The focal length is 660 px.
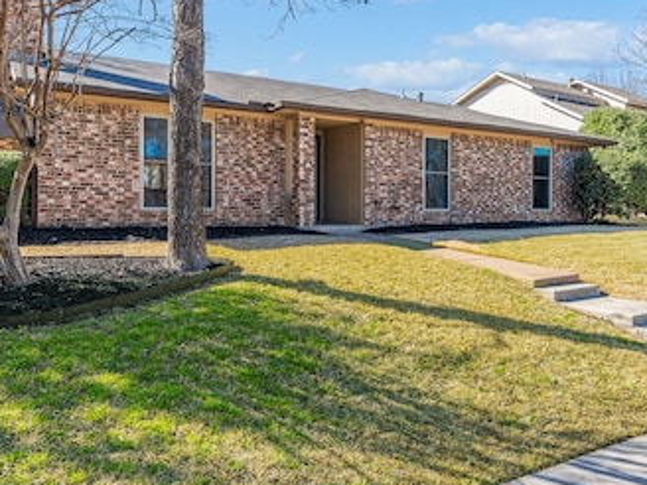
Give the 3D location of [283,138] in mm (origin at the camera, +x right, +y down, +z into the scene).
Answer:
(-776, -2087, 13230)

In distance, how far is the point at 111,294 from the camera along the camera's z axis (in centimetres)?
607

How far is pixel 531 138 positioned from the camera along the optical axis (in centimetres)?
1661

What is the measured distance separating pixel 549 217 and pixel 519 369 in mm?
12612

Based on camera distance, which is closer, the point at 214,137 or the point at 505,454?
the point at 505,454

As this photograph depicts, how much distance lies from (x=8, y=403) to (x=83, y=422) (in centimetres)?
54

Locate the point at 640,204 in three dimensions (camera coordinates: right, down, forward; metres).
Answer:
(8.43, -1.03, 16.77)

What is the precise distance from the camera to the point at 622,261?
9728 mm

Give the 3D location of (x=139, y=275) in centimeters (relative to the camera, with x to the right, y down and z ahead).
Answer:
(-187, 33, 694)

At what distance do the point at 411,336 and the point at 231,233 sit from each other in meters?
6.44

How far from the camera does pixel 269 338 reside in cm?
536

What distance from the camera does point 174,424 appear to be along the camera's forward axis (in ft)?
13.2

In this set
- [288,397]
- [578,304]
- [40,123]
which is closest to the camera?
[288,397]

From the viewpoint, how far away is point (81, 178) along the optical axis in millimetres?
11154

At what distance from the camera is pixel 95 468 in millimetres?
3546

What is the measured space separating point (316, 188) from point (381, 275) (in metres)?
7.63

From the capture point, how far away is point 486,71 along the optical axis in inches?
1049

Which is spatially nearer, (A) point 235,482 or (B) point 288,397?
(A) point 235,482

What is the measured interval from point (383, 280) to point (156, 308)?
2.53 m

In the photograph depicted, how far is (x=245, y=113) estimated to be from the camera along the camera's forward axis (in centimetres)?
1269

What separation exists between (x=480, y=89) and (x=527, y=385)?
78.9 ft

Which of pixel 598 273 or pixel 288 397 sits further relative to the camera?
pixel 598 273

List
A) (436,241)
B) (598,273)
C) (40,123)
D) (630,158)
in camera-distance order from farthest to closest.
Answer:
1. (630,158)
2. (436,241)
3. (598,273)
4. (40,123)
